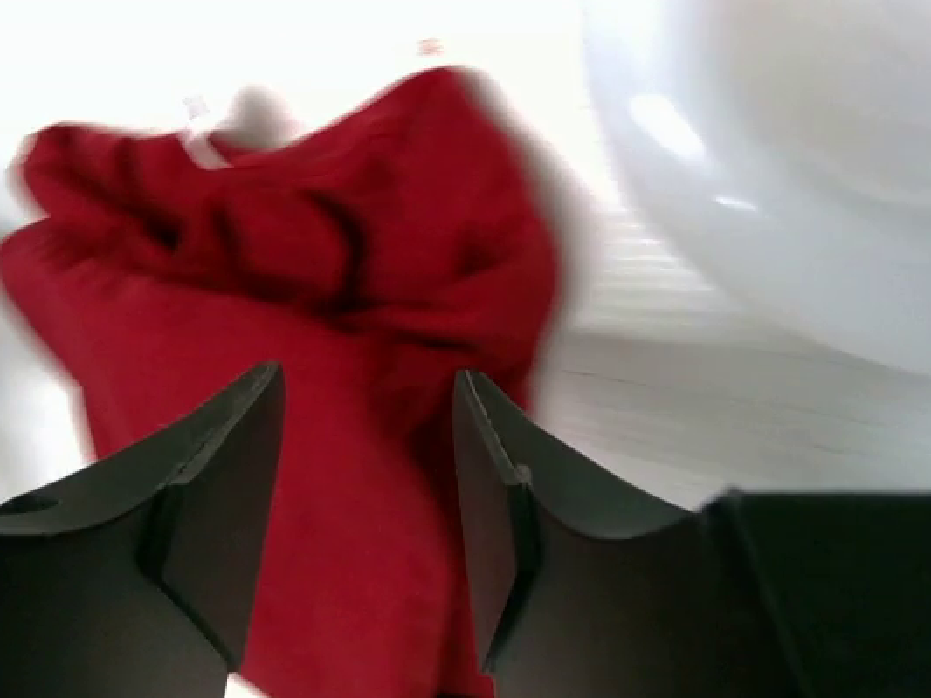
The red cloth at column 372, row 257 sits 8.2 inches from the camera.
